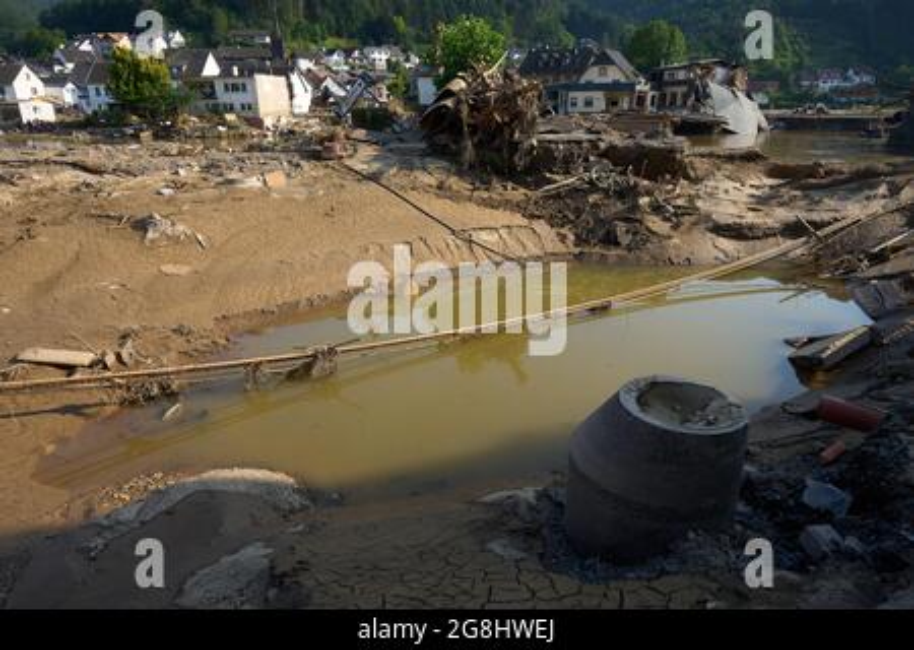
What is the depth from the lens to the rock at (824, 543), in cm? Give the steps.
Edge pixels: (799, 541), (844, 541)
Real size across the line of sight ~ 34.5 cm
Apparent size = 844 - 799 = 45 px
Focal length ~ 650 px
Distance = focal length * real size / apparent size = 650 * 34.5 / 45 = 498.3 cm
